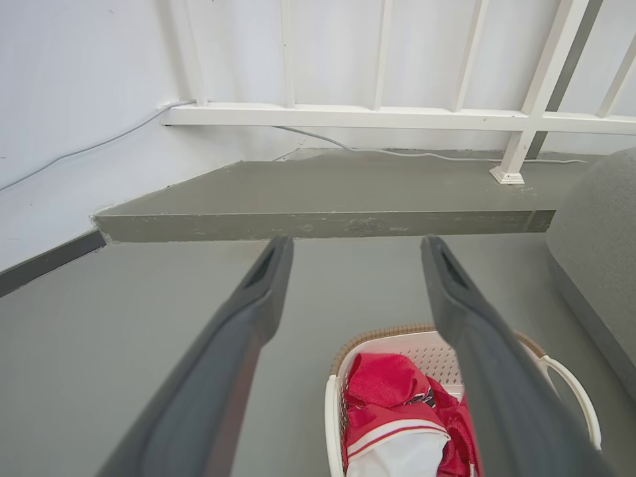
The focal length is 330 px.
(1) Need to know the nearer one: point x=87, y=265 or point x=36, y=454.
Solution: point x=36, y=454
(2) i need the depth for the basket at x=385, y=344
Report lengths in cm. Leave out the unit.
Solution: 43.9
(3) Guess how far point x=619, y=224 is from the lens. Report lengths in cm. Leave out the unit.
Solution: 43.9
